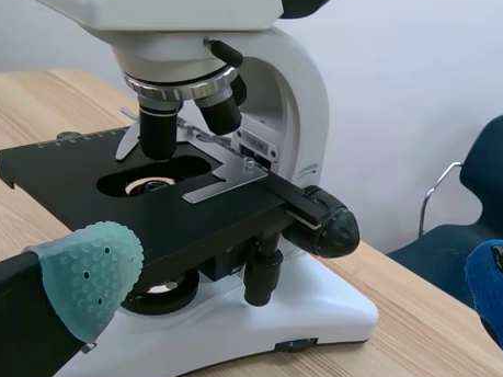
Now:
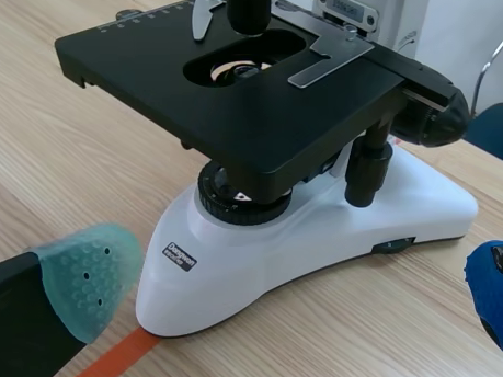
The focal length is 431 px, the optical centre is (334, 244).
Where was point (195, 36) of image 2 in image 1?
[117, 157]
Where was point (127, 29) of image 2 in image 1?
[62, 147]
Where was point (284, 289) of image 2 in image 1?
out of view
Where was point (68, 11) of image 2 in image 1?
[48, 119]
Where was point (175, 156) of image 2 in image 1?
hidden
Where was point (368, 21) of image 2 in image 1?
[272, 154]
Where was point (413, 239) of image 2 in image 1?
[316, 340]
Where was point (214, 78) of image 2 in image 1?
[128, 191]
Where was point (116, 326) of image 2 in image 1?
out of view
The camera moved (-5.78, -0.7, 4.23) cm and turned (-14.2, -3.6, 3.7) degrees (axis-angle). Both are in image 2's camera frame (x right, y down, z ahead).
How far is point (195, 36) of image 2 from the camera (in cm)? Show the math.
In image 1: (117, 157)
Lens distortion: small
Without the rotation = (117, 157) rotated by (14.2, 3.6, -3.7) degrees = (125, 57)
Parallax in x = 125 − 195 = -70 px
Pixels from centre = 125 − 334 = -209 px
Depth = (focal length × move right − pixels from centre × move ahead) ÷ parallax = (431 × (-5.78) − (-209) × 4.23) ÷ (-70) = (-2491.18 − (-884.07)) ÷ (-70) = -1607.11 ÷ (-70) = 23.0 cm
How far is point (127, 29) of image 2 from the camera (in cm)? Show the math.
In image 1: (62, 147)
Lens distortion: too large to triangulate
Depth ≈ 22.3 cm
